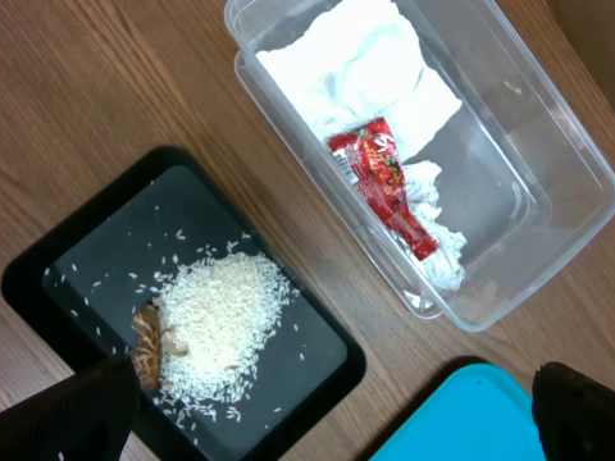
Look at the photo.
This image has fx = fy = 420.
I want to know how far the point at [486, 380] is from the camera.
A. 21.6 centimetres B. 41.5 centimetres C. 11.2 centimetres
B.
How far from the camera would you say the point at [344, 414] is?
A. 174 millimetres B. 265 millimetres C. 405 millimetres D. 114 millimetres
C.
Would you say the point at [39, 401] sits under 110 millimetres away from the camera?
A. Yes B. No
A.
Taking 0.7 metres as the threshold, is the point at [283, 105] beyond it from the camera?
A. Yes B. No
B.
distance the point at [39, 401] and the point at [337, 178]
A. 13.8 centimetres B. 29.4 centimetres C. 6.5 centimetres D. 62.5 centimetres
B.
